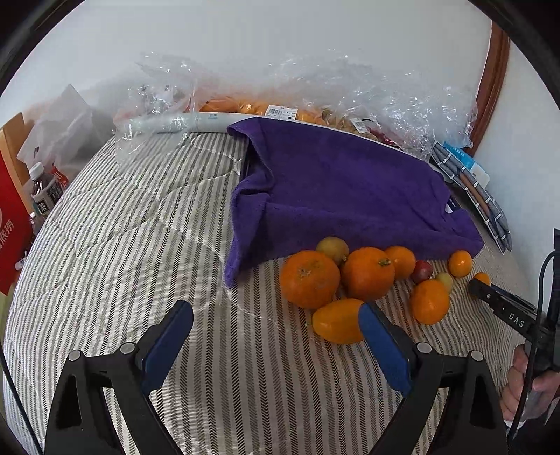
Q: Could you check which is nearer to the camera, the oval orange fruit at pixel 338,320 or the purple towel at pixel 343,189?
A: oval orange fruit
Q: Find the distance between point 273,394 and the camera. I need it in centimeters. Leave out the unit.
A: 10.6
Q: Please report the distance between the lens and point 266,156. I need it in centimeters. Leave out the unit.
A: 24.2
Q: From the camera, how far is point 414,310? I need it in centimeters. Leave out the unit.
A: 15.1
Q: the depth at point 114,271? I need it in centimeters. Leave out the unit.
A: 13.7
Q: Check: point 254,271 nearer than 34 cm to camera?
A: Yes.
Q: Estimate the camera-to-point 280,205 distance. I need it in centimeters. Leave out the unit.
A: 15.6
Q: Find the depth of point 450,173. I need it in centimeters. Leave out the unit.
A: 33.3
